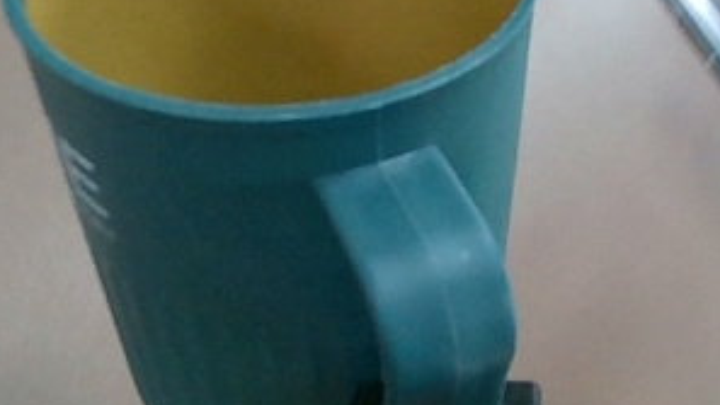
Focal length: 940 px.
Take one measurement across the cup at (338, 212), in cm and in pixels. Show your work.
True size ≈ 7.0 cm
Edges: (75, 197), (508, 223)
Size in pixels = √((508 - 75)² + (223 - 197)²) = 434 px
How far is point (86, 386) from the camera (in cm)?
27.6
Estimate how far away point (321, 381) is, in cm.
15.0
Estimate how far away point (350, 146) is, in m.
0.129
